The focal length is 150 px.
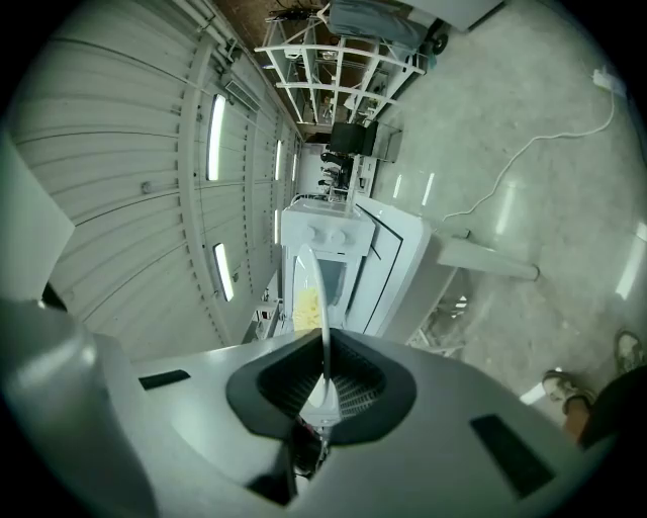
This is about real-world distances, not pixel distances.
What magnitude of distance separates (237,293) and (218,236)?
1460 mm

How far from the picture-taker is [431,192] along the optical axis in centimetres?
114.7

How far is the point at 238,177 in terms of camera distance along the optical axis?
276.0cm

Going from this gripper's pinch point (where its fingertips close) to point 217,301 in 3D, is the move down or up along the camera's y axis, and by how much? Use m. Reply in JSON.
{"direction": "down", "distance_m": 0.797}

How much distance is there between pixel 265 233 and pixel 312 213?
14.977 ft

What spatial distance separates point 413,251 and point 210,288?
2924 mm

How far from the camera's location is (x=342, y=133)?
1.957m

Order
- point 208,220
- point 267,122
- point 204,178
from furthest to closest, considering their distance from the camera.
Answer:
point 267,122 → point 208,220 → point 204,178

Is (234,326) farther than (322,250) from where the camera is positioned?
Yes

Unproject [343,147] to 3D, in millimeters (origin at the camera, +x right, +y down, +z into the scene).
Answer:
(288, -1705, 2060)

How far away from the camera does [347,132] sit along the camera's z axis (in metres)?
1.918

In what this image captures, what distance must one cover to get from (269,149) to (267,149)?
10.0cm

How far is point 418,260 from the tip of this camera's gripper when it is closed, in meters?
0.203

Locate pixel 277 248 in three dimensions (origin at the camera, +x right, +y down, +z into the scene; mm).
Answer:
(-1541, -287, 4864)

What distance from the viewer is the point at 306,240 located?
394mm

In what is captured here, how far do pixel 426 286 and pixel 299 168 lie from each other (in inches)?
191.46

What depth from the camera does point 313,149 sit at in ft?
12.961

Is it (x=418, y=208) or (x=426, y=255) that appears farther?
(x=418, y=208)

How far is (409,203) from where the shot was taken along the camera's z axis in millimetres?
1498

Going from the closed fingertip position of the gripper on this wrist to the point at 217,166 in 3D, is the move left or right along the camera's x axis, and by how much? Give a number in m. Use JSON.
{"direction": "left", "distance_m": 1.444}

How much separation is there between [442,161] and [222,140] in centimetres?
314.5

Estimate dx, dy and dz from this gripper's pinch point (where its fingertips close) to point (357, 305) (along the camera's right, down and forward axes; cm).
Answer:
(11.3, 10.2, 36.9)

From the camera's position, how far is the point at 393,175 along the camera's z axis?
1903 millimetres

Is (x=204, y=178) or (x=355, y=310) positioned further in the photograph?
(x=204, y=178)

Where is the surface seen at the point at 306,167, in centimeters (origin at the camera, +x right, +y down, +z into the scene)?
(-53.2, -268.5, 416.9)

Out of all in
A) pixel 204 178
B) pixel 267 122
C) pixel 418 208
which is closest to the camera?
pixel 418 208

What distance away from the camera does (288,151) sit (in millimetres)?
3954
